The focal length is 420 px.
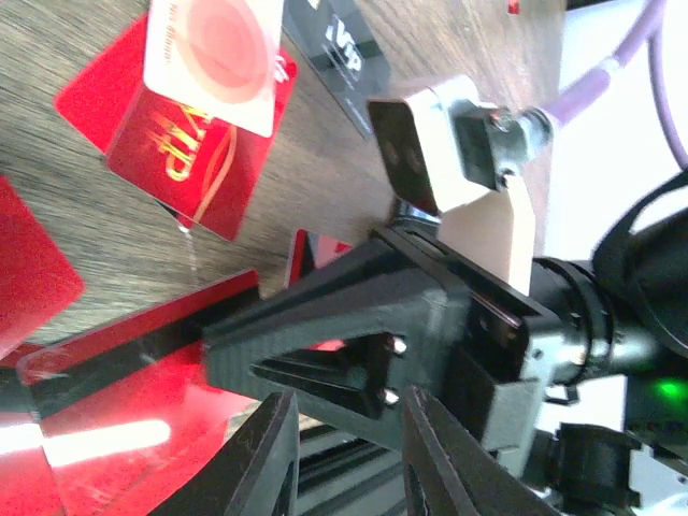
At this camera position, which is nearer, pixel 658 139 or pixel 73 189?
pixel 73 189

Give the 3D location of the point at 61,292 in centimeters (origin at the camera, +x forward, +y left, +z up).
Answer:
(11.3, 7.8, -0.8)

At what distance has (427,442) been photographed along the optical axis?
70 mm

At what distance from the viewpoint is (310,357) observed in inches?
6.70

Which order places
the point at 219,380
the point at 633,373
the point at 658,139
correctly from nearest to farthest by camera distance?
the point at 219,380 < the point at 633,373 < the point at 658,139

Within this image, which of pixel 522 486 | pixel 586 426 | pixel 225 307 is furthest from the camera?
pixel 586 426

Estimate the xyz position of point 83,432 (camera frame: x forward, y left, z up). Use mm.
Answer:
(121, 77, -50)

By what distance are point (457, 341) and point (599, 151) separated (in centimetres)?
76.5

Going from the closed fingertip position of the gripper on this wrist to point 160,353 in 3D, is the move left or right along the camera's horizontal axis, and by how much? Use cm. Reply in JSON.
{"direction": "left", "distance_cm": 6.3}

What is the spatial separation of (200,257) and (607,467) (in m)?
0.420

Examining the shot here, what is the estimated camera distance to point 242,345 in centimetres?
13.6

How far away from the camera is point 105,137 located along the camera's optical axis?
121mm

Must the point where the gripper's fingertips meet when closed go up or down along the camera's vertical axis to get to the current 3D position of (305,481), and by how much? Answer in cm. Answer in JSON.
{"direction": "down", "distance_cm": 7.6}

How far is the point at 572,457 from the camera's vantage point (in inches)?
16.02

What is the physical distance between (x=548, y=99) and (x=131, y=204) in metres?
0.718

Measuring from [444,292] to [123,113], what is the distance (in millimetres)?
112

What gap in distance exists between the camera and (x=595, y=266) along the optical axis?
17.8cm

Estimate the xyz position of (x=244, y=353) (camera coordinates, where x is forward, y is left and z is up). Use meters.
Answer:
(0.137, 0.034, -0.030)

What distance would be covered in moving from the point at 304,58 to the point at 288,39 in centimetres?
1.2

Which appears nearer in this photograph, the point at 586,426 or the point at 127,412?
the point at 127,412

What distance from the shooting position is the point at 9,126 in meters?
0.102

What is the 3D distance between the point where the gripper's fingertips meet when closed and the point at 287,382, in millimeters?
56

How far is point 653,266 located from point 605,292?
0.024 meters

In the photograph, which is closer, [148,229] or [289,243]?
[148,229]

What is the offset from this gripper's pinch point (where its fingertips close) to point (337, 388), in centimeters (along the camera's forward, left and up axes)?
(6.2, 0.5, -1.3)

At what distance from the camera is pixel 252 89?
6.46 inches

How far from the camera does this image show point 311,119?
0.647 feet
